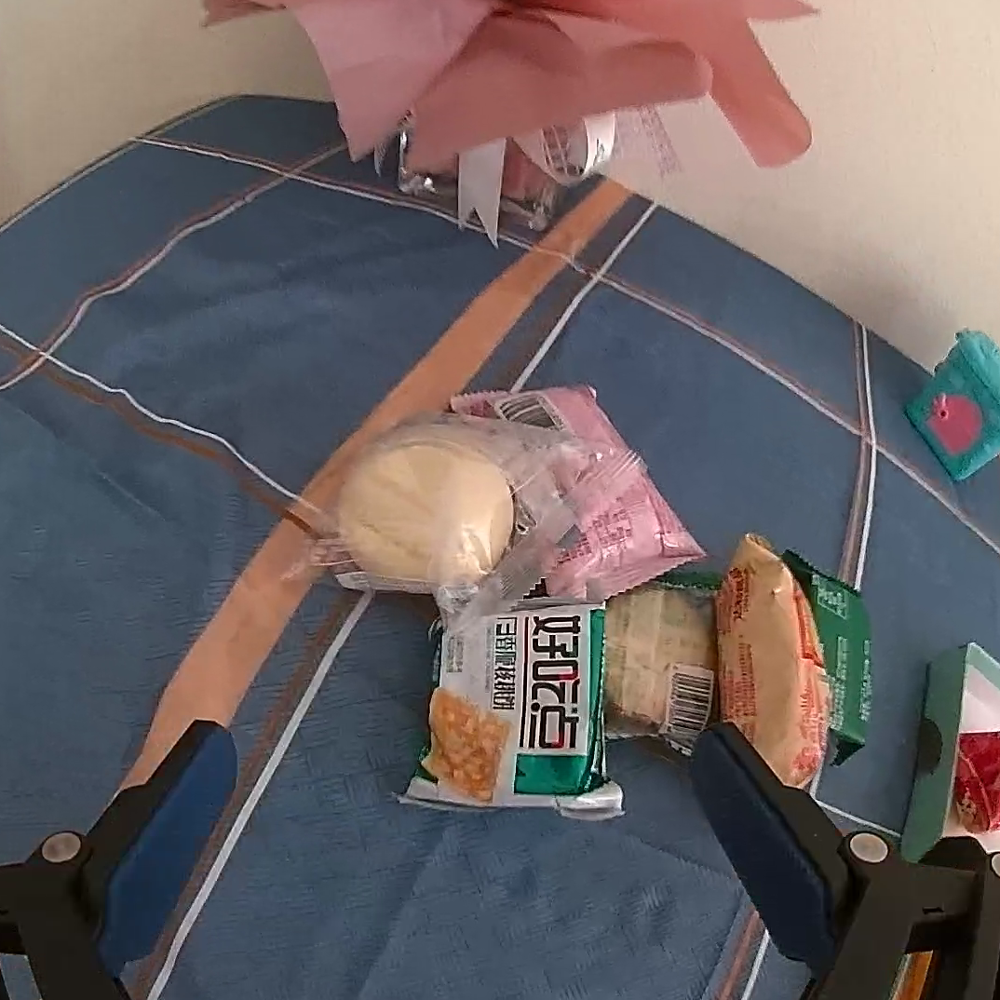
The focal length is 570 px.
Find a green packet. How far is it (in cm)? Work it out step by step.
Position in the image: (517, 682)
Opposite edges: (511, 806), (526, 606)
Size in pixels = sqrt((526 - 511)^2 + (806 - 606)^2) = 201 px
Physical size: about 6.1 cm
Distance = focal length * physical size / size in pixels = 570 * 6.1 / 201 = 17.3 cm
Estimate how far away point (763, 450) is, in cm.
26.5
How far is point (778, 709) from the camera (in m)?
0.161
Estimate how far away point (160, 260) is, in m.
0.274
